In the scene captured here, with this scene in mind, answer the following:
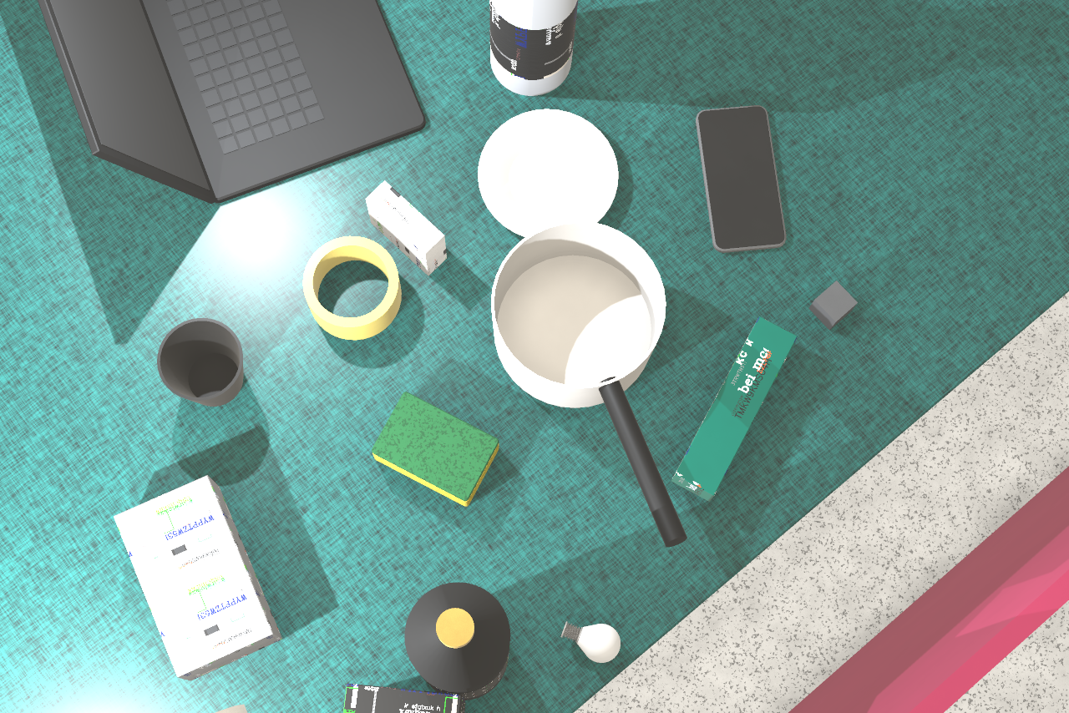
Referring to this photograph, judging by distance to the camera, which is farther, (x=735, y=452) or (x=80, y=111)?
(x=735, y=452)

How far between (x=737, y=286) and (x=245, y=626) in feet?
1.978

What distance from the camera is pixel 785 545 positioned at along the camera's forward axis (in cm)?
219.8

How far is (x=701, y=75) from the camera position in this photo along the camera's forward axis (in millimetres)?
1680

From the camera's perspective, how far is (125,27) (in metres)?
1.597

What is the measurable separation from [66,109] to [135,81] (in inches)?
5.35

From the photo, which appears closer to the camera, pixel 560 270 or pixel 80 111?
pixel 80 111

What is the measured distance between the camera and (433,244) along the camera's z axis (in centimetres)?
154.7

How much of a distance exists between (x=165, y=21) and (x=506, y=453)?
0.594 m

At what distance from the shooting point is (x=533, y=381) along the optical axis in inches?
59.67

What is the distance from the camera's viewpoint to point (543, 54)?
62.01 inches

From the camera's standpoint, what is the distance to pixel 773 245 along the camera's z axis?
162.5cm

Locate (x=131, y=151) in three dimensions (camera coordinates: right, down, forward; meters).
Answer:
(-0.381, -0.194, 1.477)

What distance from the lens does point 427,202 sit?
1.636 metres

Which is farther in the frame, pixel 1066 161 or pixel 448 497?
pixel 1066 161

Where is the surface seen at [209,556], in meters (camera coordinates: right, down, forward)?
(-0.307, 0.189, 1.471)

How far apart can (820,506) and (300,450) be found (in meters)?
0.918
